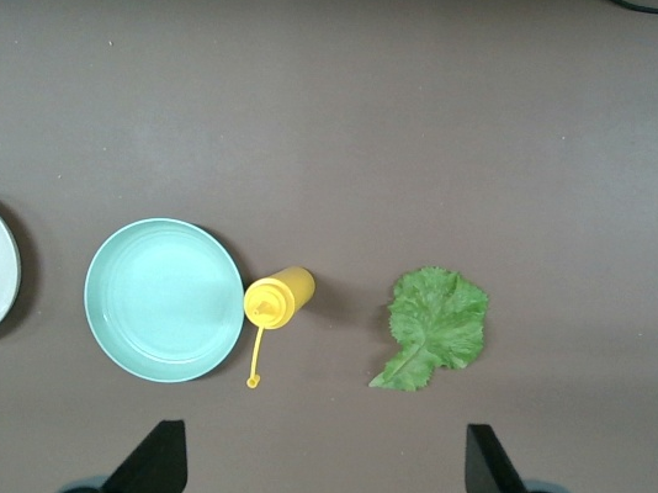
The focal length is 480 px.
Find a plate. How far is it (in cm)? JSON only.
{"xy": [163, 284], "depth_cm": 58.2}
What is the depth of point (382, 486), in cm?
59.1
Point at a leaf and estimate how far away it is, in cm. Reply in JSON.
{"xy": [439, 308], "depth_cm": 55.5}
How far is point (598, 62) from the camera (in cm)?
52.8
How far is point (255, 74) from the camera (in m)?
0.558
